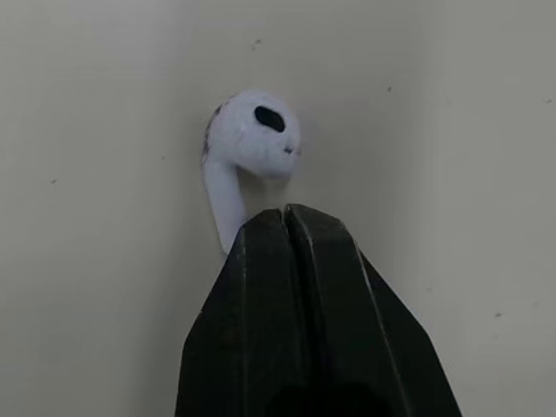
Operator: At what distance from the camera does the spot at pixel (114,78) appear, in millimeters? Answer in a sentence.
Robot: The z-distance from the camera to the spot at pixel (114,78) is 90 mm.
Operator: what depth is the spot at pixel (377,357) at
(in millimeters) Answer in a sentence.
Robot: The spot at pixel (377,357) is at a depth of 63 mm.
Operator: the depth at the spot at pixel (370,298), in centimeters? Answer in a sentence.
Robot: Relative to the camera, the spot at pixel (370,298) sits at a depth of 7.0 cm.
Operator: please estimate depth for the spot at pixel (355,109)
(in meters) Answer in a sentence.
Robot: The spot at pixel (355,109) has a depth from the camera of 0.103 m.
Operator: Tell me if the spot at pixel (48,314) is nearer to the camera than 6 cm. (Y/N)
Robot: N
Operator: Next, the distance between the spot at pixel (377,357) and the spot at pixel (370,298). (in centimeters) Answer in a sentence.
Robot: The real-world distance between the spot at pixel (377,357) and the spot at pixel (370,298) is approximately 0.9 cm.
